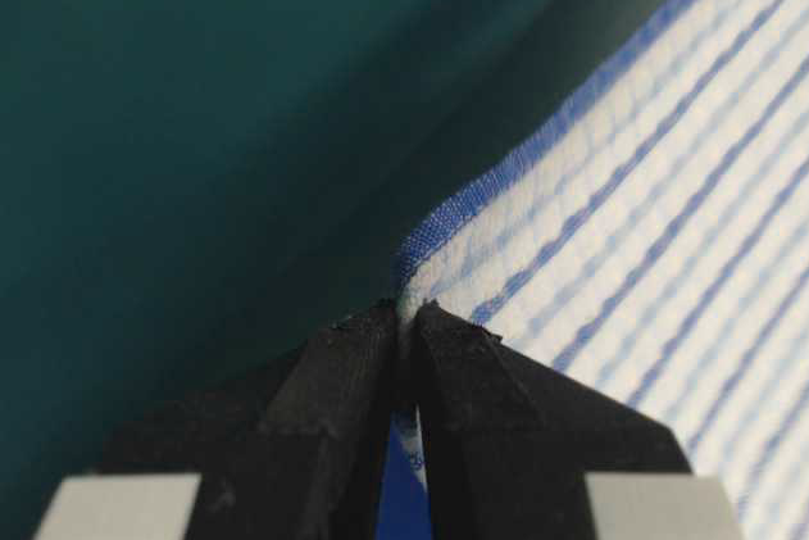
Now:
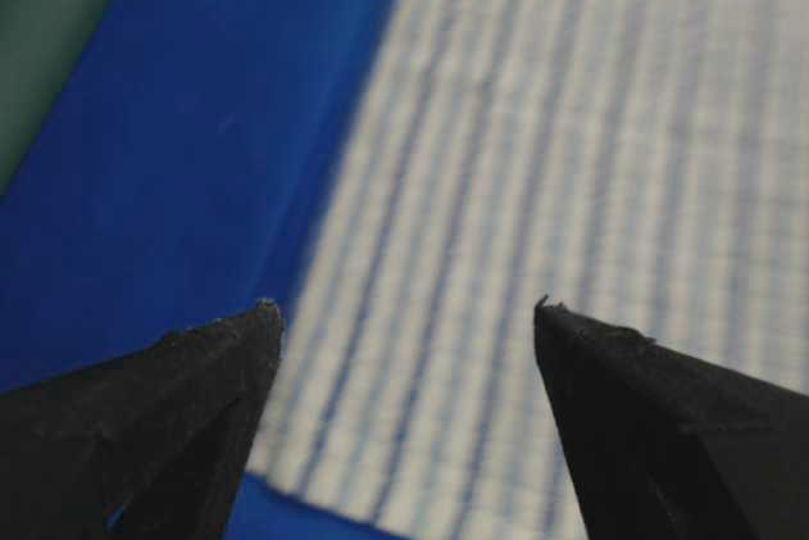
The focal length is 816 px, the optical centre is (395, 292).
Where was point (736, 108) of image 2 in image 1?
out of view
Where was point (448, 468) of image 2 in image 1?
out of view
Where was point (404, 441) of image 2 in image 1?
out of view
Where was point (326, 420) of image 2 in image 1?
out of view
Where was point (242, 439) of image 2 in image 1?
on the gripper
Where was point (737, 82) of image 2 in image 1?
out of view
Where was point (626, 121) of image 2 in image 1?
out of view
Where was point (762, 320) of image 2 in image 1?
out of view
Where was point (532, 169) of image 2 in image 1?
out of view
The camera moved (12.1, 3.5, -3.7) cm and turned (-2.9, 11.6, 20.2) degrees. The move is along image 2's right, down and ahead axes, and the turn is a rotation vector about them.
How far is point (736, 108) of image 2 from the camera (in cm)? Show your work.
Match in image 1: out of view, so can't triangulate
Depth ~ 32.5 cm
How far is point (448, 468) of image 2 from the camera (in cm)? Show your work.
Match in image 1: out of view, so can't triangulate
Depth ~ 27.2 cm
